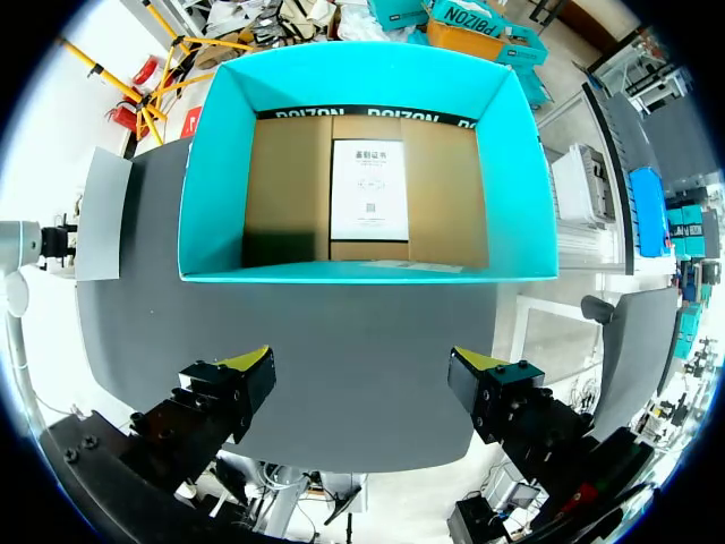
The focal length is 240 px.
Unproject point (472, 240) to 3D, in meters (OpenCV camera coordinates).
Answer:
(0.172, -0.044, 0.349)

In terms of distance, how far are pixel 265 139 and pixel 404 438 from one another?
22.94 inches

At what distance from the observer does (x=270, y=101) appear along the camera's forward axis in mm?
290

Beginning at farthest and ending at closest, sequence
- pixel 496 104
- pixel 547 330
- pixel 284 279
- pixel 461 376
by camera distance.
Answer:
1. pixel 547 330
2. pixel 496 104
3. pixel 284 279
4. pixel 461 376

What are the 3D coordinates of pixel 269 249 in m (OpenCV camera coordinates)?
(-0.144, -0.029, 0.343)

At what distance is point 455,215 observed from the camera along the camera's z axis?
34.9 cm

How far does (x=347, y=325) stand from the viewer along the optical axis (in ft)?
1.150

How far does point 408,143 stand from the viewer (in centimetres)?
34.5

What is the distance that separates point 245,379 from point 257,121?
419 mm

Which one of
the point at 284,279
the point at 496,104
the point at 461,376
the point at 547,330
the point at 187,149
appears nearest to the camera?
the point at 461,376

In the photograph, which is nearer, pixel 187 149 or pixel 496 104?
pixel 496 104

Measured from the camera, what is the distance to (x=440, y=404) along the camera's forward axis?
357mm

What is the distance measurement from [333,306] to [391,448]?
299 millimetres

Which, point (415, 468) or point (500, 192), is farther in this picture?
point (415, 468)

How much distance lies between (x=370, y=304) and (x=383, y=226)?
0.117 meters

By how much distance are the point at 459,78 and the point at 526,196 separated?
0.191 meters

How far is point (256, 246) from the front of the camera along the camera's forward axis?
342 mm

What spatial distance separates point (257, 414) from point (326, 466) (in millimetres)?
178

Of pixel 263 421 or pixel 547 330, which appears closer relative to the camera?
pixel 263 421

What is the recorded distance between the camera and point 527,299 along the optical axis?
24.00 inches

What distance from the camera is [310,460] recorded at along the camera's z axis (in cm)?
35.5

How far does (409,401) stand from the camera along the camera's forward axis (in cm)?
35.5

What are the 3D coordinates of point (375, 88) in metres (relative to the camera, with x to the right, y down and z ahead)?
(0.017, -0.263, 0.277)
